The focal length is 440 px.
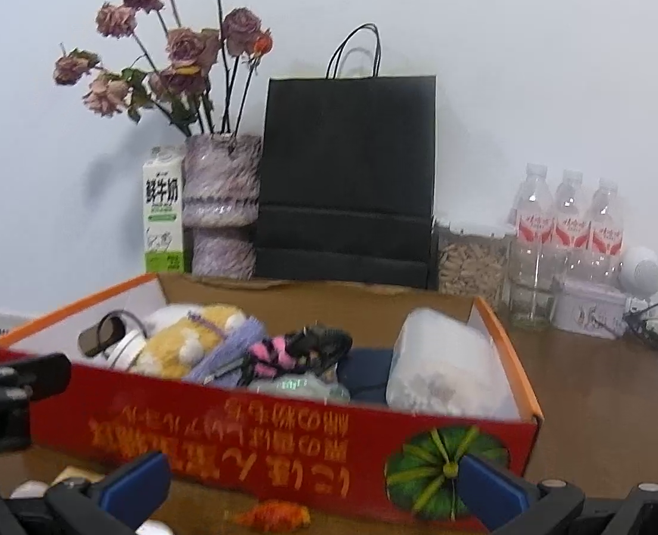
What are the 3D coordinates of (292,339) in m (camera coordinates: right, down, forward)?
(-0.021, 0.042, 0.257)

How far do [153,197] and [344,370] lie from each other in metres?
0.537

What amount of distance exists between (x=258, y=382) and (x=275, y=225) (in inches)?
16.83

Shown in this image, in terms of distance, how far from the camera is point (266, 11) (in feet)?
2.291

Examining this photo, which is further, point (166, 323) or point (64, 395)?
point (166, 323)

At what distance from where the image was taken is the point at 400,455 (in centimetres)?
18.5

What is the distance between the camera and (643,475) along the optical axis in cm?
22.6

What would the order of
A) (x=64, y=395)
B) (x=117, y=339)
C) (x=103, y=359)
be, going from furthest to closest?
(x=117, y=339), (x=103, y=359), (x=64, y=395)

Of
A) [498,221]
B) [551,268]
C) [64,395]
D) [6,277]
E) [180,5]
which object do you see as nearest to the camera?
[64,395]

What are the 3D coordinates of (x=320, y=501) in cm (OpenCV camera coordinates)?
(-0.4, 11.6, 20.0)

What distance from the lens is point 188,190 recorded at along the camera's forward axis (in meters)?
0.672

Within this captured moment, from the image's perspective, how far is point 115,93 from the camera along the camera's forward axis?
574 mm

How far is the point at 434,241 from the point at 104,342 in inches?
17.08

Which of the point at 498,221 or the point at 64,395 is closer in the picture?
the point at 64,395

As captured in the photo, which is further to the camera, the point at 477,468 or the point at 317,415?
the point at 317,415

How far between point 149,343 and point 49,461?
118 mm

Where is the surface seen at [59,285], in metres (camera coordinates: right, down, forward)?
(-0.647, 0.019, 0.931)

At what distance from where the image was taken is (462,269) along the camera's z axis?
59.3cm

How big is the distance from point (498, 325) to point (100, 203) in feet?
2.769

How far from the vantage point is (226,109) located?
2.058ft

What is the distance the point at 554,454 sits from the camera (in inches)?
10.16

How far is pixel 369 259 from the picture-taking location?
2.021 feet

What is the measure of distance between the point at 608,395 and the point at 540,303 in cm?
21.2
